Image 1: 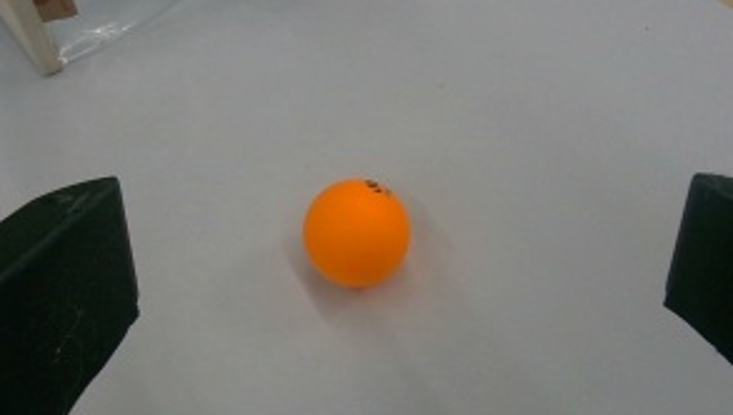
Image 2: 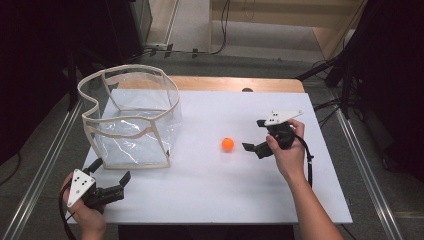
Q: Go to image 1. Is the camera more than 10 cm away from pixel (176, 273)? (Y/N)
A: Y
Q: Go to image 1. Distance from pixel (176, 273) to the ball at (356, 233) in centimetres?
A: 8.2 cm
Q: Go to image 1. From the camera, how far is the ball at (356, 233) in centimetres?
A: 18.8 cm
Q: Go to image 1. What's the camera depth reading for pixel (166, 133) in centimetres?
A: 26.1 cm
